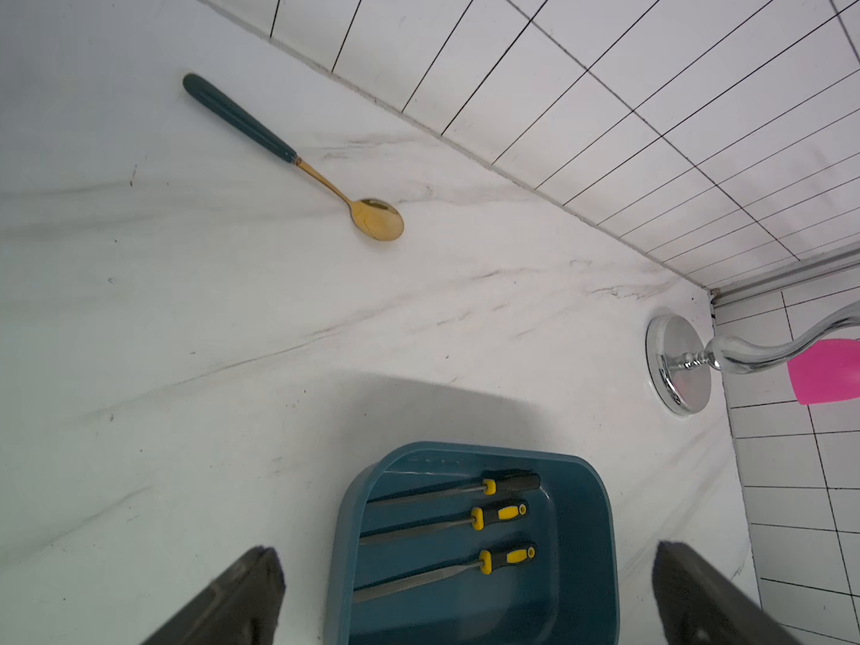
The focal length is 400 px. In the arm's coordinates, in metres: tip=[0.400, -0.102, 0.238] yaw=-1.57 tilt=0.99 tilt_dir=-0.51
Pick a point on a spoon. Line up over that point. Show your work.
Spoon: at (375, 217)
Going straight down, the gripper lands at: (257, 516)
Offset right in the picture ≈ 0.059 m
Offset up in the picture ≈ 0.232 m
Picture right, in the arm's axes = (cos(yaw), sin(yaw)) = (cos(-1.57), sin(-1.57)) = (0.001, -1.000)
Picture up, in the arm's axes = (-sin(yaw), cos(yaw)) = (1.000, 0.001)
Move = offset right · picture right + offset up · picture up = 0.059 · (0.001, -1.000) + 0.232 · (1.000, 0.001) = (0.232, -0.059) m
Target = tip + move = (0.400, -0.102) + (0.232, -0.059) = (0.632, -0.161) m
Length of the move = √(0.232² + (-0.059)²) = 0.239 m
Lined up before the move (within 0.02 m)? 0.239 ≥ 0.02, so no
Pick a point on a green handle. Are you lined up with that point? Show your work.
Green handle: at (210, 96)
Going straight down, the gripper lands at: (257, 516)
Offset right in the picture ≈ -0.080 m
Offset up in the picture ≈ 0.279 m
Picture right, in the arm's axes = (cos(yaw), sin(yaw)) = (cos(-1.57), sin(-1.57)) = (0.001, -1.000)
Picture up, in the arm's axes = (-sin(yaw), cos(yaw)) = (1.000, 0.001)
Move = offset right · picture right + offset up · picture up = -0.080 · (0.001, -1.000) + 0.279 · (1.000, 0.001) = (0.279, 0.080) m
Target = tip + move = (0.400, -0.102) + (0.279, 0.080) = (0.679, -0.022) m
Length of the move = √(0.279² + 0.080²) = 0.290 m
Lined up (within 0.02 m)? 0.290 ≥ 0.02, so no
